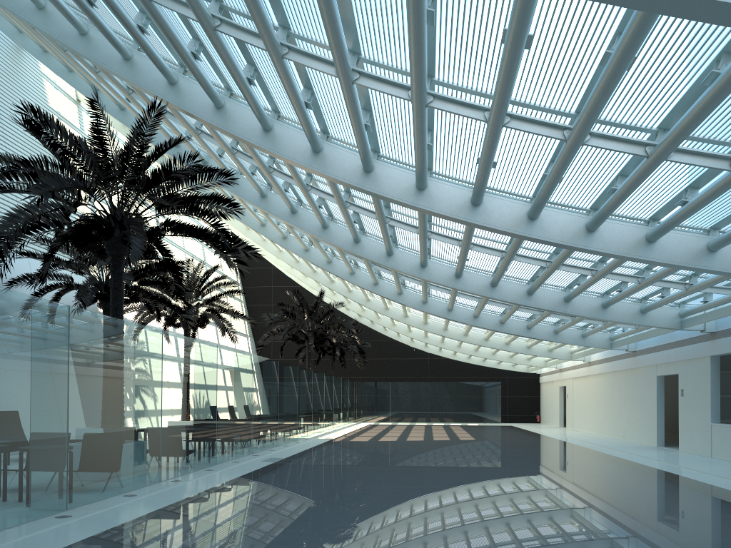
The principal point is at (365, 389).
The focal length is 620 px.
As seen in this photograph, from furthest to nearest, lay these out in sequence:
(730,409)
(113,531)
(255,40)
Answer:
(730,409) > (255,40) > (113,531)

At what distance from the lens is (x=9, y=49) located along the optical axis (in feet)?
65.7

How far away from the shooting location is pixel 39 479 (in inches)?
292

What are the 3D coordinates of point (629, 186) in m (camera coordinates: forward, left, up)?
(8.07, -3.43, 2.64)

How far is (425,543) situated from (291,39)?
6.42 meters

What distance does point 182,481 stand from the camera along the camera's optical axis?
10946 millimetres

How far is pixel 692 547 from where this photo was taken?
6.31 metres

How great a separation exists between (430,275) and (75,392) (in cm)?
1043

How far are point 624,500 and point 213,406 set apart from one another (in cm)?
836

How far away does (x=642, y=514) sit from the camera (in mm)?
8185

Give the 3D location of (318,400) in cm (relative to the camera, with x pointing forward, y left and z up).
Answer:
(2623, 200, -46)

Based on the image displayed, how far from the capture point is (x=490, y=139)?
25.4 feet

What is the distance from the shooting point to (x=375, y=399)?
4018 centimetres

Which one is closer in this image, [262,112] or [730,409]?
[262,112]

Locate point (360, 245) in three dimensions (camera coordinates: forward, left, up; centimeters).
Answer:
(1667, 12, 386)

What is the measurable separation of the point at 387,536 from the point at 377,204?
7.60 meters

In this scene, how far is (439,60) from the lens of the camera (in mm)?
7051

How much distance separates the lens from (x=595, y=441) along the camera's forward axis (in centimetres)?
2243

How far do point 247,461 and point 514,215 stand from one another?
820 cm

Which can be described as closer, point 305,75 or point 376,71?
point 376,71

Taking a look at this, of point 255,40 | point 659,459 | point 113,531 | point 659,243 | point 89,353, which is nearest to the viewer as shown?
point 113,531

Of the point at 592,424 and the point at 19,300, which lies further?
the point at 592,424

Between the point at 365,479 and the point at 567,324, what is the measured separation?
11.2m
